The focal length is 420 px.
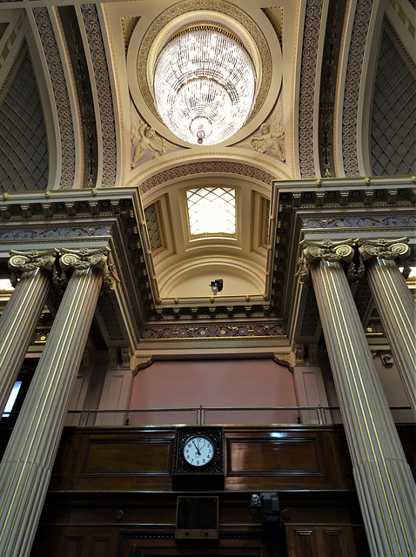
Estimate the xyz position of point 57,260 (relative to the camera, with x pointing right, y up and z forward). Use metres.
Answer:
(-2.54, 0.30, 7.14)

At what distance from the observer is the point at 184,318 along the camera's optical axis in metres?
9.83

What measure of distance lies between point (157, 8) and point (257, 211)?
4820mm

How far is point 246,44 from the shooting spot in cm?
905

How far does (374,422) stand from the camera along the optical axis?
4922 mm

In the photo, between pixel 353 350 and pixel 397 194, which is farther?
pixel 397 194

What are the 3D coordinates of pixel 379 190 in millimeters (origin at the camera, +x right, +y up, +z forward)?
(2997, 1548, 7438)

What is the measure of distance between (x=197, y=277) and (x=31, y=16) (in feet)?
22.3

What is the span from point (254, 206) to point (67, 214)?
15.1 feet

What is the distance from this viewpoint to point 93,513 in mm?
5410

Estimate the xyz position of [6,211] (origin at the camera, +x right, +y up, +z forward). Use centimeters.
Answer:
(-372, 123, 784)

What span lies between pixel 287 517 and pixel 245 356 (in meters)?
4.21

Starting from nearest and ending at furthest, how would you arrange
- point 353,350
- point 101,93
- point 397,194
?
point 353,350 → point 397,194 → point 101,93

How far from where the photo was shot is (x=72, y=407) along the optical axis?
27.0 feet

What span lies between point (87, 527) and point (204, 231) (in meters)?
7.72

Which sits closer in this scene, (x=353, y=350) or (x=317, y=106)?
(x=353, y=350)

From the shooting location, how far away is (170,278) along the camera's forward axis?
1140cm

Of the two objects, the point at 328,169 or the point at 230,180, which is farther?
the point at 230,180

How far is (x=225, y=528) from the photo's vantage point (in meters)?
5.20

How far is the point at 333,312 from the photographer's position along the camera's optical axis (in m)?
6.07

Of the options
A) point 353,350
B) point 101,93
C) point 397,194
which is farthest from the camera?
point 101,93

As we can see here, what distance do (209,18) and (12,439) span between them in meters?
8.74

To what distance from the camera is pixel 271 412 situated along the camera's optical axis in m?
7.66
